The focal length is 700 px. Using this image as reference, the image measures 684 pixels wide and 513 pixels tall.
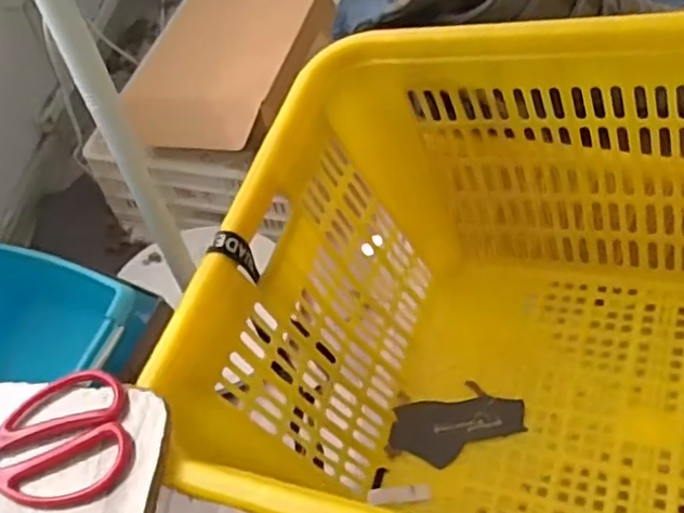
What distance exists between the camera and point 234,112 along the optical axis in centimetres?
127.4

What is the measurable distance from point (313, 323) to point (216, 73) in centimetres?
72.0

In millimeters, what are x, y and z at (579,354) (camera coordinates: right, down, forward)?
(303, 125, 885)

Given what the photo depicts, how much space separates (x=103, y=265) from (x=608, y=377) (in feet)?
3.06

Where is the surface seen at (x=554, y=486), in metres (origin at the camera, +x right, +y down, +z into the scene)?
(0.247, 0.266, 0.814)

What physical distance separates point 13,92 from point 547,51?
1125mm

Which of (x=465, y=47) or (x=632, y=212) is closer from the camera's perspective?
(x=465, y=47)

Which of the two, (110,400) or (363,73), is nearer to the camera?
(110,400)

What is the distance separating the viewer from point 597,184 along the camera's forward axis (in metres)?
0.83

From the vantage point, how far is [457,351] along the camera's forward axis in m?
0.95

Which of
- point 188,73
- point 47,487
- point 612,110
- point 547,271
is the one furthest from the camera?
point 188,73

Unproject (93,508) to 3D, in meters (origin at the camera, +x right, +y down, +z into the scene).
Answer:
(-0.177, 0.180, 0.526)

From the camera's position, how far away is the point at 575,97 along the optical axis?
0.73m

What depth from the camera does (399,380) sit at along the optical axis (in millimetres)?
945

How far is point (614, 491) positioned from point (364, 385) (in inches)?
12.32

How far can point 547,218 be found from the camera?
2.988 feet

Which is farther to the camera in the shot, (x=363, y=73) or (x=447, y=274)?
(x=447, y=274)

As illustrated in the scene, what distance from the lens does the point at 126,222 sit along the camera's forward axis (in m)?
1.46

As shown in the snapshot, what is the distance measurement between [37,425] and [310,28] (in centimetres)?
91.9

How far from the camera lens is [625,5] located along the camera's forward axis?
2.937 ft

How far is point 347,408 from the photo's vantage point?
0.88 m

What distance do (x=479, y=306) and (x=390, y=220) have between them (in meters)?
0.18

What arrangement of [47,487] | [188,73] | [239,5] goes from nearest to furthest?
[47,487]
[188,73]
[239,5]
